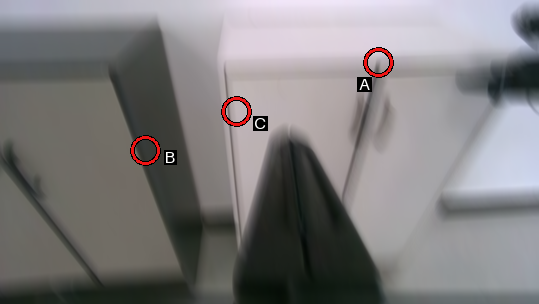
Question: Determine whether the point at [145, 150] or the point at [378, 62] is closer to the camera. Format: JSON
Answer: {"estimate": "point at [378, 62]"}

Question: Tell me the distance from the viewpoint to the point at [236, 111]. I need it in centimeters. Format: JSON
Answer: {"estimate_cm": 48.6}

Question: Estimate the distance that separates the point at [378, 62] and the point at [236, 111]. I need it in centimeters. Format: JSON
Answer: {"estimate_cm": 24.7}

